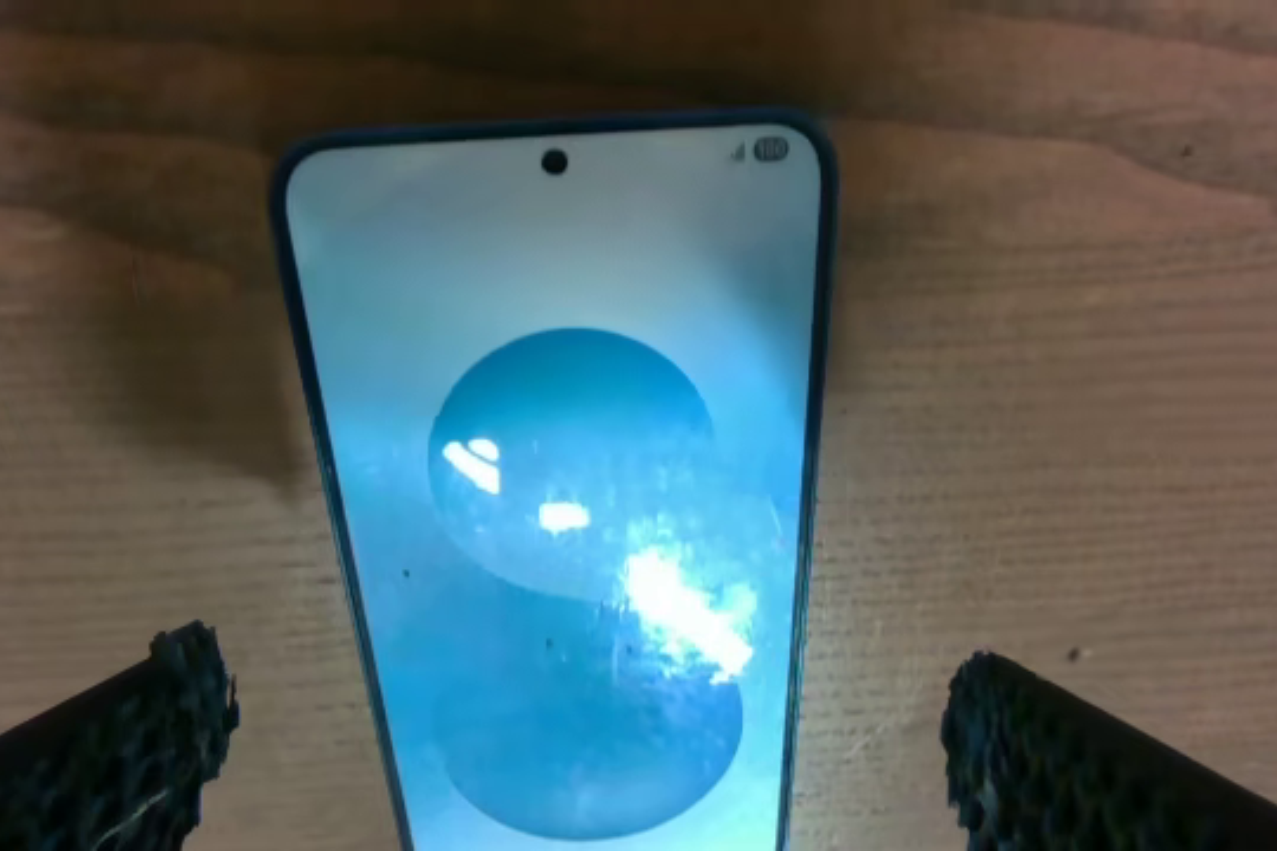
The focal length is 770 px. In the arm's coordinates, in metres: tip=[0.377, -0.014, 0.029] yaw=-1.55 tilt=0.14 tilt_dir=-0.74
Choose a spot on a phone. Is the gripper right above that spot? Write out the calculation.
Phone: pixel (559, 275)
Where the gripper would land: (565, 570)
Gap right in the image ≈ -0.001 m
Gap up in the image ≈ 0.048 m
Image right, in the arm's axes = (cos(yaw), sin(yaw)) = (cos(-1.55), sin(-1.55)) = (0.021, -1.000)
Image up, in the arm's axes = (-sin(yaw), cos(yaw)) = (1.000, 0.021)
Move = gap right × image right + gap up × image up = -0.001 × (0.021, -1.000) + 0.048 × (1.000, 0.021) = (0.048, 0.002) m
New position = tip + move = (0.377, -0.014) + (0.048, 0.002) = (0.425, -0.012) m
Length of the move = √(0.048² + 0.002²) = 0.048 m
Lined up (within 0.02 m)? 0.048 ≥ 0.02, so no
